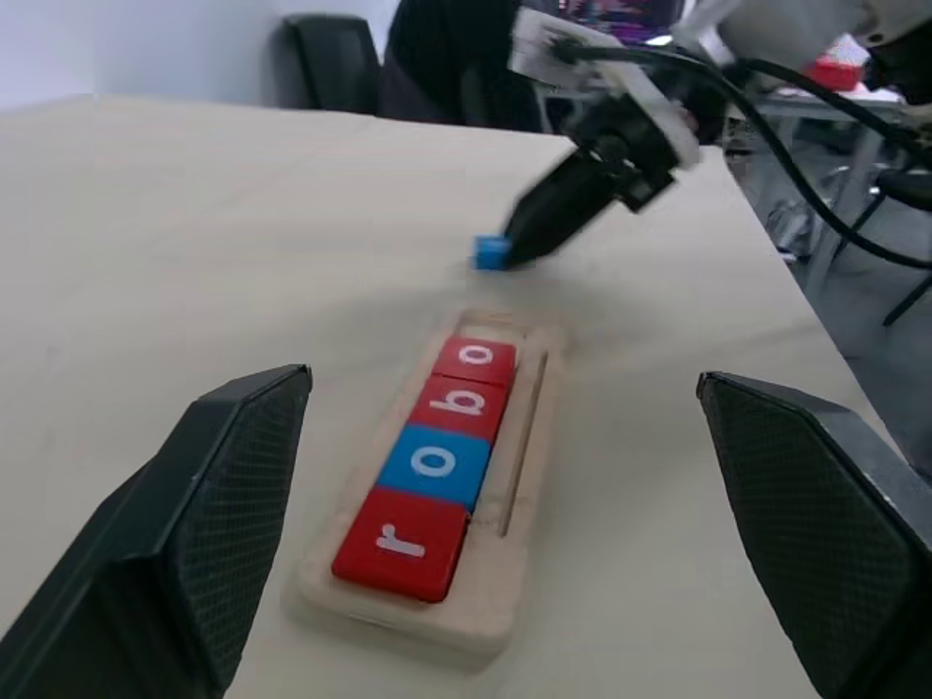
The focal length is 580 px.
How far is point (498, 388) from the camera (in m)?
0.233
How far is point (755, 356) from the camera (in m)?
0.287
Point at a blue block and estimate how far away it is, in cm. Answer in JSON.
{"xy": [439, 465], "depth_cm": 19.2}
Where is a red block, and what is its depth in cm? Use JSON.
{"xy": [402, 542], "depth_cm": 16.5}
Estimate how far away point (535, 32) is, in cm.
26.4
